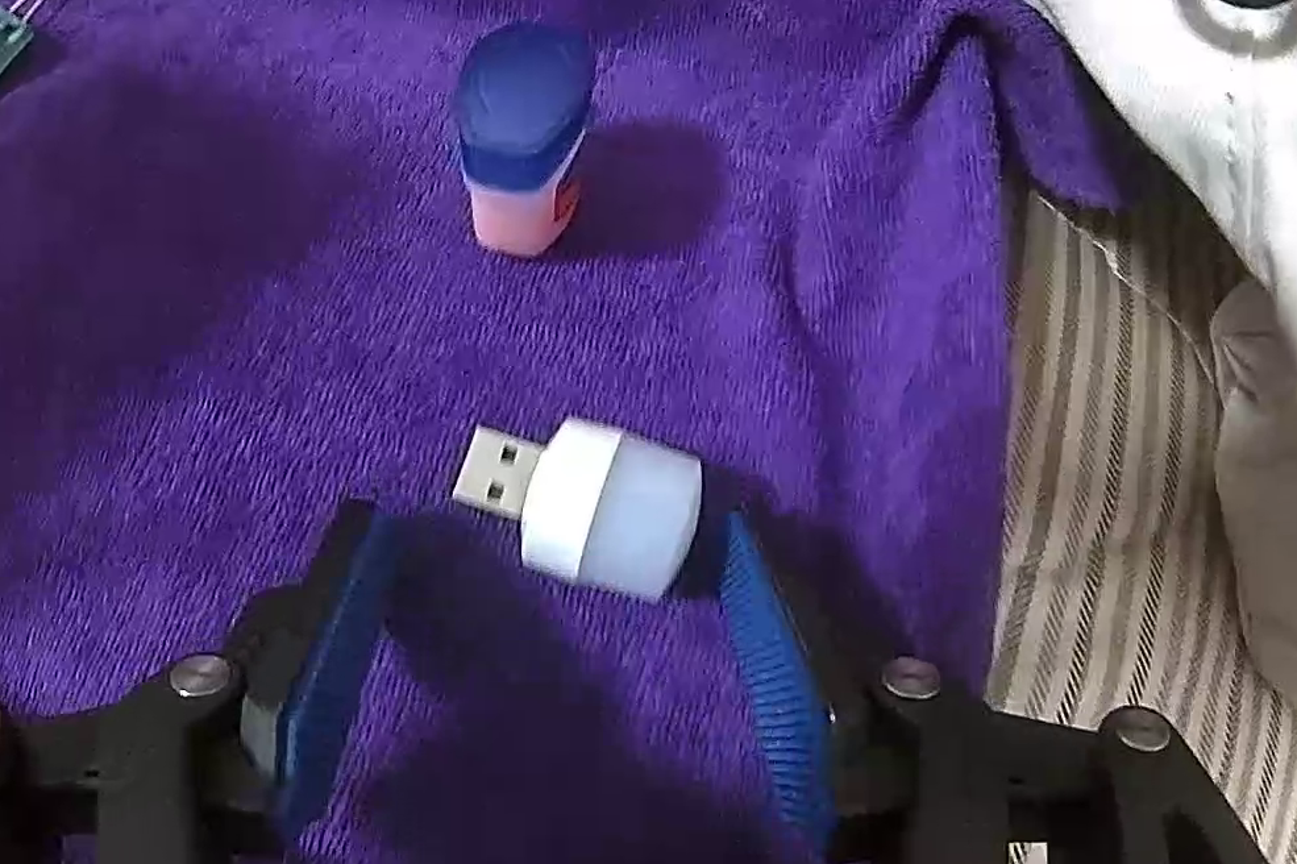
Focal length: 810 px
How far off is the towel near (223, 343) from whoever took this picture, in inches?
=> 5.6 in
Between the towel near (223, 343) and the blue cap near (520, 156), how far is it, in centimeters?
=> 6.7 cm
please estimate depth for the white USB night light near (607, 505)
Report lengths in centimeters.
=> 10.7 cm
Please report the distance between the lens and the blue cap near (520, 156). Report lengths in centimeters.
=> 12.6 cm
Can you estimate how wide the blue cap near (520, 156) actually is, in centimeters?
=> 2.2 cm
